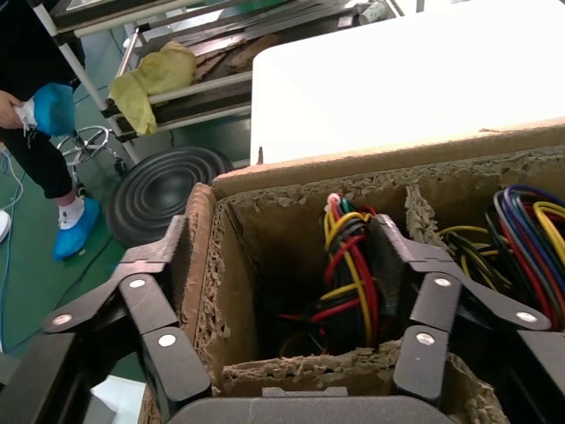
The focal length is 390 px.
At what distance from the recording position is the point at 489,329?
0.10 metres

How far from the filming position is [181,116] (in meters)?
1.34

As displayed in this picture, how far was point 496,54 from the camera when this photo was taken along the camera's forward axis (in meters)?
0.69

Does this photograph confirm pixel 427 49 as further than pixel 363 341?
Yes

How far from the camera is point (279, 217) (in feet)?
0.69

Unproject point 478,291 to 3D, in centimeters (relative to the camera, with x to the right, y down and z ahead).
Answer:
(5.3, 2.2, 10.8)

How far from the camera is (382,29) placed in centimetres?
83.9

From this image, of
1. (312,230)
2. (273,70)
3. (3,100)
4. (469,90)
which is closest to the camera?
(312,230)

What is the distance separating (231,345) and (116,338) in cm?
8.6

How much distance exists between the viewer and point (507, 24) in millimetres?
745

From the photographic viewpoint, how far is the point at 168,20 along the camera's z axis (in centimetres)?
182.5

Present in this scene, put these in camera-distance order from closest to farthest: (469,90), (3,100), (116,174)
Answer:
(469,90)
(3,100)
(116,174)

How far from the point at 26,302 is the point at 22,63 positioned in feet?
3.37

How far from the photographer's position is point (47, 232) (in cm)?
192.1

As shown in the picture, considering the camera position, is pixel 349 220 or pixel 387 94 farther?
pixel 387 94

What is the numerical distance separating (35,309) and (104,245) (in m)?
0.40

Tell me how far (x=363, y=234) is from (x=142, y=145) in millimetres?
1675

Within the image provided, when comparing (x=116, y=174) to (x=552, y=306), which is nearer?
(x=552, y=306)

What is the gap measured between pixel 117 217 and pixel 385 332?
0.85m

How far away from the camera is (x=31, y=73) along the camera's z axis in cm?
133.0

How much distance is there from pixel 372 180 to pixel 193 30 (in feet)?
5.97

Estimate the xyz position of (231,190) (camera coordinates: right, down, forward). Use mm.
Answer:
(-27, -11, 205)

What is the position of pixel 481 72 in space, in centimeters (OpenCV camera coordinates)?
(33.3, -23.3, 67.1)
